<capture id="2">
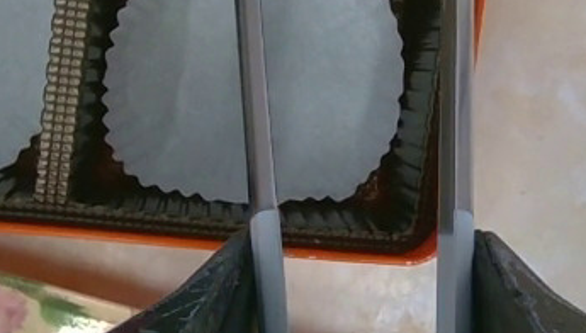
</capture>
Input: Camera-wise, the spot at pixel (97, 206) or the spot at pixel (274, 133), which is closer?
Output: the spot at pixel (97, 206)
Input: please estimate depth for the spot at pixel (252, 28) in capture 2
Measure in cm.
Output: 23.1 cm
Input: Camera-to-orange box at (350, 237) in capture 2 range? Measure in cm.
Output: 21.2 cm
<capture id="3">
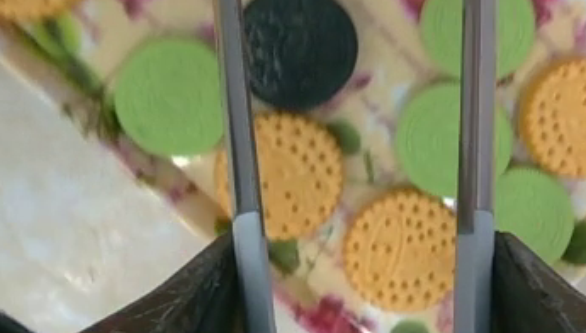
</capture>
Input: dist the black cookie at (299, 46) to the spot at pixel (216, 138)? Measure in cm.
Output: 4.5 cm
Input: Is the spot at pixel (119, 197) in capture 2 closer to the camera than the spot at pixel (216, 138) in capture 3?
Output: yes
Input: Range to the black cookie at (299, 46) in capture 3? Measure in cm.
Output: 27.0 cm
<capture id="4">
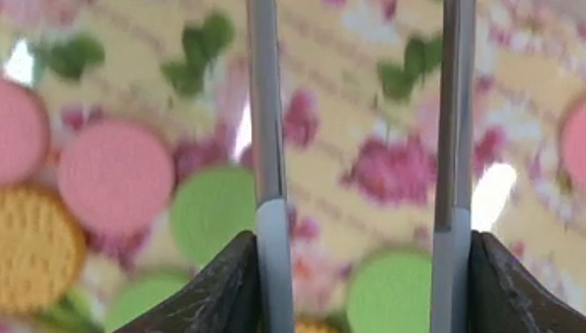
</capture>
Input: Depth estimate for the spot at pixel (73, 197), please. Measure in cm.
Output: 29.9 cm
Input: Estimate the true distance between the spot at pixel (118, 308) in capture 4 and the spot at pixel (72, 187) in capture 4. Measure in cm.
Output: 5.1 cm
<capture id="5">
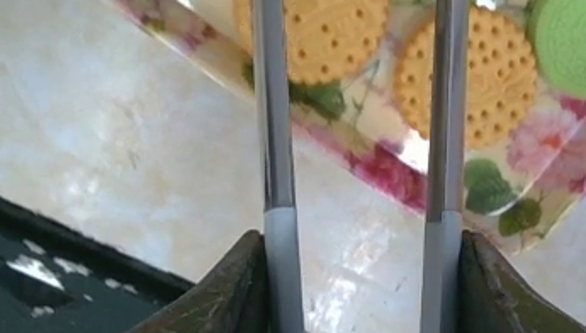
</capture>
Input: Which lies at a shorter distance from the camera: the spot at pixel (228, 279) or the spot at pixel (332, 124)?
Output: the spot at pixel (228, 279)
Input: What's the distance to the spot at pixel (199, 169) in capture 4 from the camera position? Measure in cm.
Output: 30.0 cm
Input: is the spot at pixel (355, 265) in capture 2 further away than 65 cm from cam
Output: no
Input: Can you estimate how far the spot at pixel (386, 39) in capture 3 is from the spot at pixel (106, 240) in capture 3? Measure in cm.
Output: 13.1 cm
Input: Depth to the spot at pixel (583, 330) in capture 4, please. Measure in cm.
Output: 9.1 cm
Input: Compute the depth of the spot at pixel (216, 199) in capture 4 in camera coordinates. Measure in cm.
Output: 29.8 cm
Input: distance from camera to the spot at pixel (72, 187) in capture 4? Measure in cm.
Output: 29.9 cm
